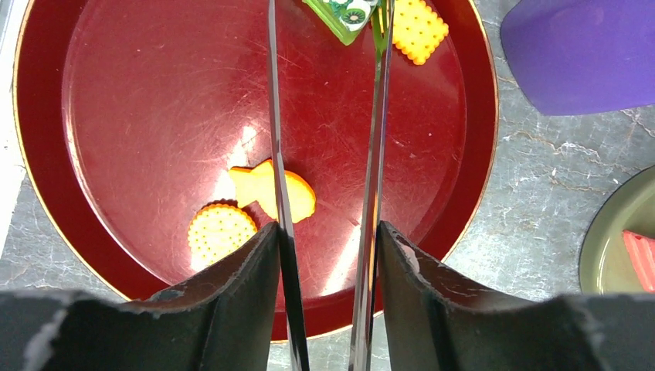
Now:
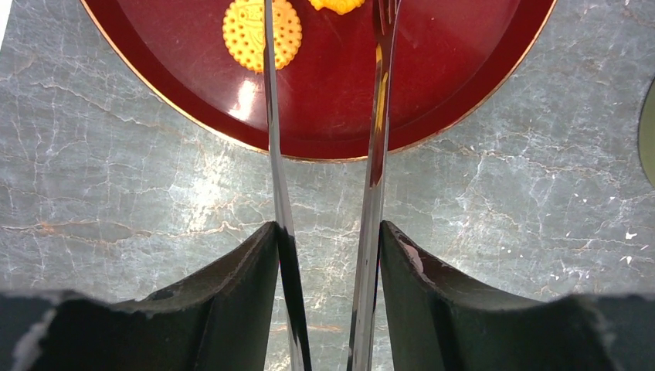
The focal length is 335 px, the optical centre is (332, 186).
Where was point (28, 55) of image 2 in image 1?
[23, 264]
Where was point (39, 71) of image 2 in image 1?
[32, 275]
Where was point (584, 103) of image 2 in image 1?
[525, 255]
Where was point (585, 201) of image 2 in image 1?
hidden
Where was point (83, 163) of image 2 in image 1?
hidden
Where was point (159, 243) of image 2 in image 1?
out of view
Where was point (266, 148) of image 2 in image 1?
hidden
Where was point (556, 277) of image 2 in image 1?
out of view
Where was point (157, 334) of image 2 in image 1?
on the gripper
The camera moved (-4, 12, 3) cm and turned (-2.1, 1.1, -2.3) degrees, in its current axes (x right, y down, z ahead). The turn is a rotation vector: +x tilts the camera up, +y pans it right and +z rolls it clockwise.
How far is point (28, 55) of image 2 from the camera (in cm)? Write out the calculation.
Same point in image 1: (23, 264)
Lens distortion: small
Without the rotation = (23, 264) rotated by (2.1, -1.1, 2.3) degrees = (10, 240)
Disparity in y = 240 - 55 = 185 px
Pixels from centre = 240 - 186 = 54 px
Depth = (focal length * move down - pixels from centre * move ahead) / disparity = (335 * 12 - 54 * 3) / 185 = (4020 - 162) / 185 = 3858 / 185 = 20.9 cm
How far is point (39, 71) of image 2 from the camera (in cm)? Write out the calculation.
Same point in image 1: (32, 275)
Lens distortion: small
Without the rotation = (32, 275) rotated by (2.1, -1.1, 2.3) degrees = (20, 251)
Disparity in y = 251 - 71 = 180 px
Pixels from centre = 251 - 186 = 65 px
Depth = (focal length * move down - pixels from centre * move ahead) / disparity = (335 * 12 - 65 * 3) / 180 = (4020 - 195) / 180 = 3825 / 180 = 21.2 cm
